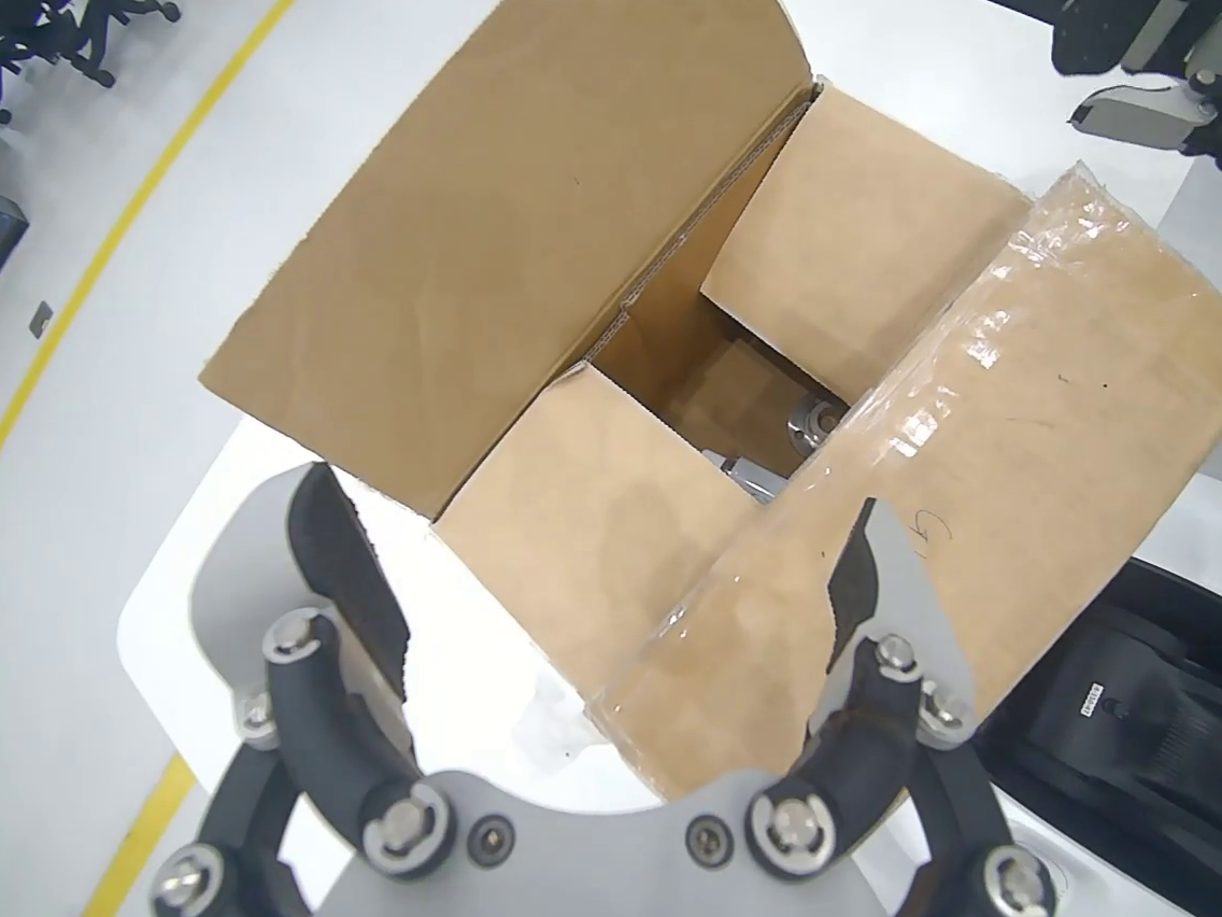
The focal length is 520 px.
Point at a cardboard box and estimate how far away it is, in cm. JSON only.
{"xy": [496, 226], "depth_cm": 22.8}
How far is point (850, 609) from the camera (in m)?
0.108
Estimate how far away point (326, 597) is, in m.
0.082
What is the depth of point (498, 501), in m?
0.258
